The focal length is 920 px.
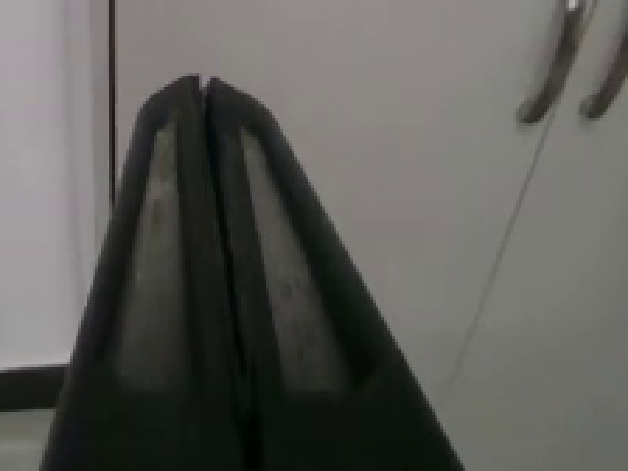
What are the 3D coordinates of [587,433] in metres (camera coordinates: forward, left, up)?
(0.583, -0.150, -0.111)

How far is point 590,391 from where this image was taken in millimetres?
549

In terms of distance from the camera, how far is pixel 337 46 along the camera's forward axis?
328 millimetres

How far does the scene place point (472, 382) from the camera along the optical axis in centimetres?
51.7

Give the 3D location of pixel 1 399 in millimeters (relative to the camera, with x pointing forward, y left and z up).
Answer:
(727, 254, -134)

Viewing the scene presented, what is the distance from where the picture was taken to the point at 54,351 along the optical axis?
71.8 centimetres

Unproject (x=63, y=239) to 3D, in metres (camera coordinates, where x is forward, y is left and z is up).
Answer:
(0.639, 0.179, -0.003)

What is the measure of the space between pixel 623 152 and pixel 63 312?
43.0 cm

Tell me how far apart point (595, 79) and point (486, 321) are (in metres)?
0.143

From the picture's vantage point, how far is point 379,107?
1.166 ft

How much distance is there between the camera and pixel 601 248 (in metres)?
0.458

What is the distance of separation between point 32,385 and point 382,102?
48.2 cm

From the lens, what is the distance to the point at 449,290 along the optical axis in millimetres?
452

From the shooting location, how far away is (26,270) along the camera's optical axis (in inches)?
25.43

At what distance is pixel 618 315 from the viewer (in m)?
0.502
